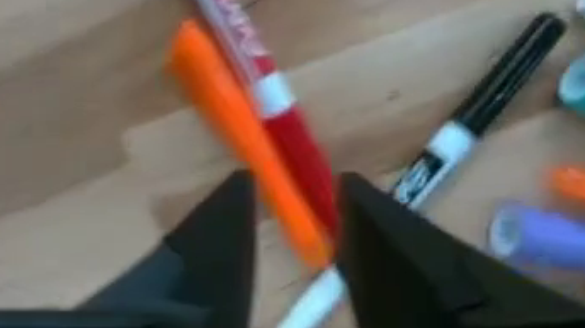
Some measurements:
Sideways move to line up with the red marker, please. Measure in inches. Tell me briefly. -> 0.5 inches to the left to line up with the red marker.
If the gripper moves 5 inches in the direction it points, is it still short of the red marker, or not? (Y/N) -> N
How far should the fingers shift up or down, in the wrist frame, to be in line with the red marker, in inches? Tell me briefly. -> Should be 0.5 inches up.
